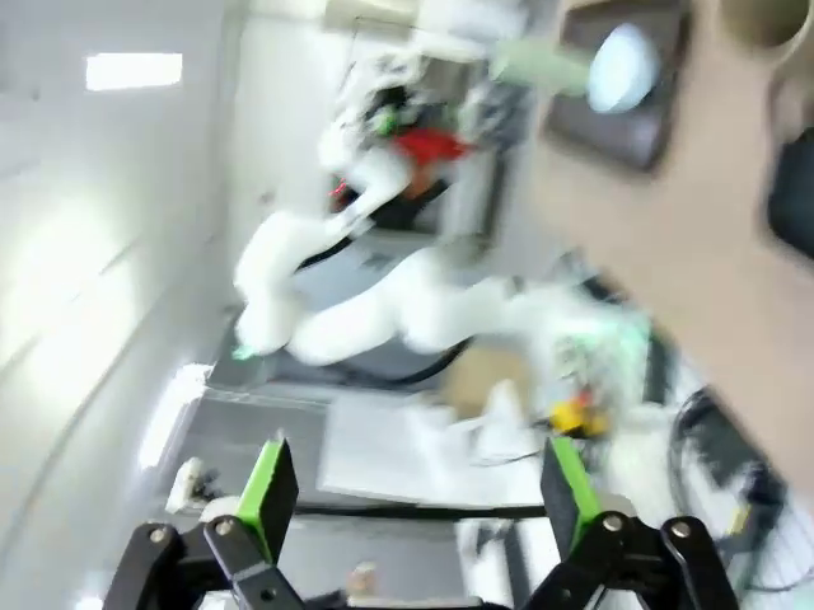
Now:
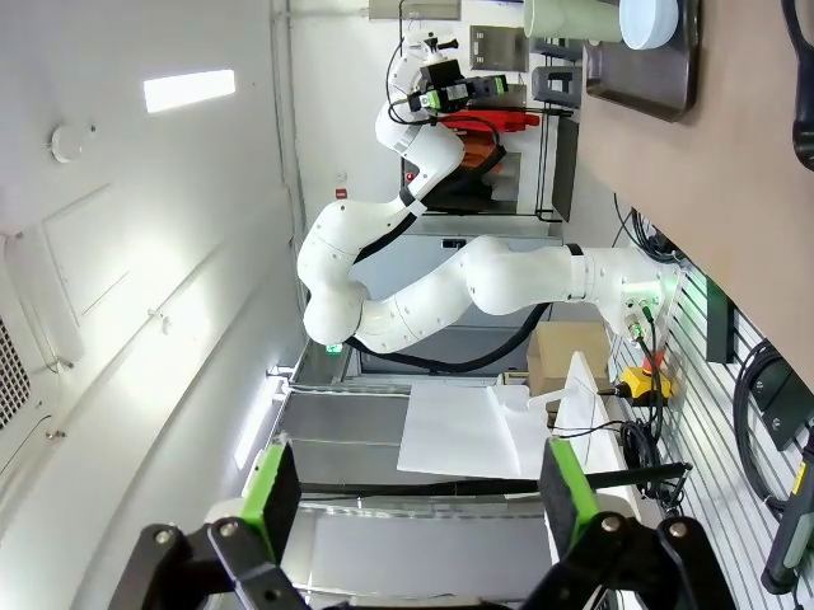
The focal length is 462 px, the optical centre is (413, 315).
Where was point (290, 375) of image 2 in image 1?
[204, 377]
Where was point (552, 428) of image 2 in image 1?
[474, 454]
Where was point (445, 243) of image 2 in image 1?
[374, 257]
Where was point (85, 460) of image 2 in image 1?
out of view
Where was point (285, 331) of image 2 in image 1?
[199, 331]
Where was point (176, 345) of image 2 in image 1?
[92, 338]
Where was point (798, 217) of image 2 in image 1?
[760, 282]
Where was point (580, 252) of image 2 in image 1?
[520, 288]
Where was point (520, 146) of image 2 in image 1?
[454, 172]
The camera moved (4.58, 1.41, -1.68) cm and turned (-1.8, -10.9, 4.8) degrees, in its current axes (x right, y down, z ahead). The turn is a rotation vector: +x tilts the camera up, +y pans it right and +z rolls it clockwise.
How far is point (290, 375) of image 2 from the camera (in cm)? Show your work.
Match in image 1: (204, 377)
Lens distortion: too large to triangulate
Estimated depth ≈ 402.0 cm
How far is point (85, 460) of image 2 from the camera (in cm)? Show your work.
Match in image 1: out of view, so can't triangulate
Estimated depth ≈ 147.4 cm
